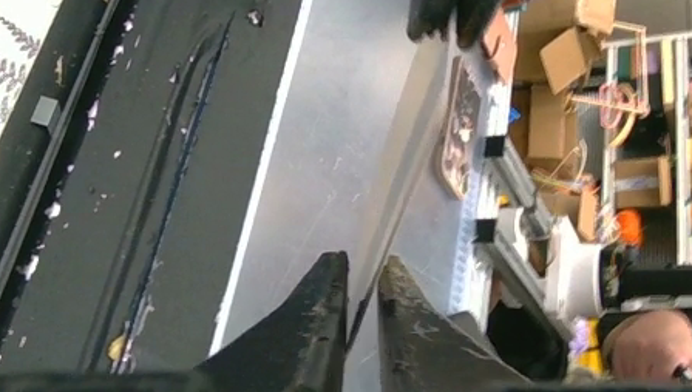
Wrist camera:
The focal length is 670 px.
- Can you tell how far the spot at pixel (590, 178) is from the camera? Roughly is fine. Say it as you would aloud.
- three thousand eight hundred sixty-three millimetres
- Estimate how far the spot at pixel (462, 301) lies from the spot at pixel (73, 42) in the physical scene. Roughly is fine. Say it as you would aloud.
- five hundred twenty-four millimetres
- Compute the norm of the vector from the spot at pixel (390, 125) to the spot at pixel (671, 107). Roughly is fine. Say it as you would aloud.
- three thousand nine hundred fifty-four millimetres
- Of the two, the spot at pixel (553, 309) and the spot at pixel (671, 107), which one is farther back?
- the spot at pixel (671, 107)
